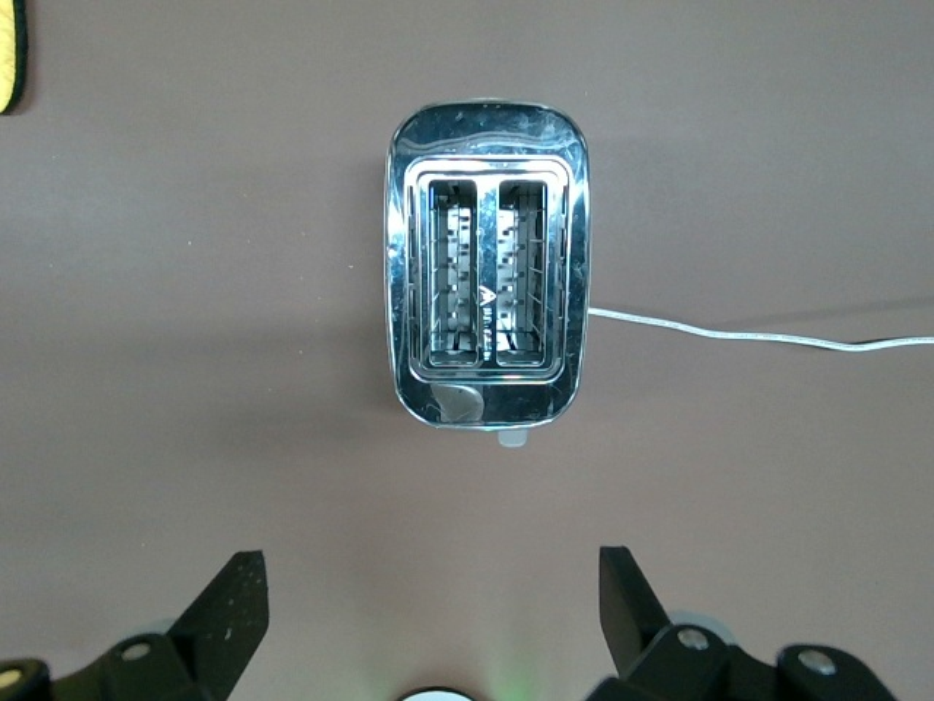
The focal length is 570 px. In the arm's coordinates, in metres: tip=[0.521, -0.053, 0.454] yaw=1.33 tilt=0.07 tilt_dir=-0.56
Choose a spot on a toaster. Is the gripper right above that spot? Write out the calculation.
Toaster: at (489, 154)
Going straight down, the gripper lands at: (461, 362)
Offset right in the image: about 0.023 m
Offset up in the image: about 0.155 m
Image right, in the arm's axes = (cos(yaw), sin(yaw)) = (cos(1.33), sin(1.33)) = (0.238, 0.971)
Image up, in the arm's axes = (-sin(yaw), cos(yaw)) = (-0.971, 0.238)
Move = offset right * image right + offset up * image up = 0.023 * (0.238, 0.971) + 0.155 * (-0.971, 0.238) = (-0.145, 0.059) m
Target = tip + move = (0.521, -0.053) + (-0.145, 0.059) = (0.376, 0.006) m
Distance to move = sqrt((-0.145)^2 + 0.059^2) = 0.157 m
Lined up (within 0.02 m)? 0.157 >= 0.02, so no
